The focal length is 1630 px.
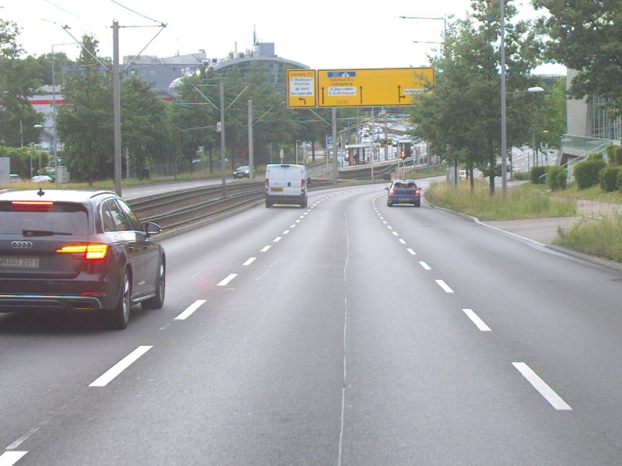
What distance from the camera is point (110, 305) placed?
15.3 meters

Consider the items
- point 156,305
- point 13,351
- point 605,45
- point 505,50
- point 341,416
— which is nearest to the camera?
point 341,416

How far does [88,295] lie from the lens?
15.1 meters

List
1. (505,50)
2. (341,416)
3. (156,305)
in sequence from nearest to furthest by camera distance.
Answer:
1. (341,416)
2. (156,305)
3. (505,50)

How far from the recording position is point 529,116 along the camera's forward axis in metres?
70.6

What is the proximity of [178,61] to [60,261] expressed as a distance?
45855 millimetres

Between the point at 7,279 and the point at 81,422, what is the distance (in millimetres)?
4885

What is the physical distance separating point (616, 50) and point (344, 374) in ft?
64.5

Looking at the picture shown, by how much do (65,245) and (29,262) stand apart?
35 cm

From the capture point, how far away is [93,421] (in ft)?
34.6

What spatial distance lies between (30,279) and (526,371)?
4742 mm

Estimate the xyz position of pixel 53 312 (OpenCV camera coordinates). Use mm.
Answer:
(-2364, 727, 15117)

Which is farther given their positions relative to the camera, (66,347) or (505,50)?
(505,50)

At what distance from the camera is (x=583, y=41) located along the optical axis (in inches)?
1255

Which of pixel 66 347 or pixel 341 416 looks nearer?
pixel 341 416

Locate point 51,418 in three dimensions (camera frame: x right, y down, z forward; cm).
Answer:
(-168, 119, 1063)

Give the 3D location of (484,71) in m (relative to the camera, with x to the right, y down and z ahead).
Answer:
(7.73, -7.17, 72.46)

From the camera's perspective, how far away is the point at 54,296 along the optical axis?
15.1m

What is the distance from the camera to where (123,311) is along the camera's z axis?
15588 mm

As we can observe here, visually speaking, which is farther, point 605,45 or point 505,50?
point 505,50

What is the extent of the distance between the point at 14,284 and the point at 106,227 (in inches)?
39.0

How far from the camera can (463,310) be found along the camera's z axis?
19634mm

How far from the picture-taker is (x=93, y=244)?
1522cm
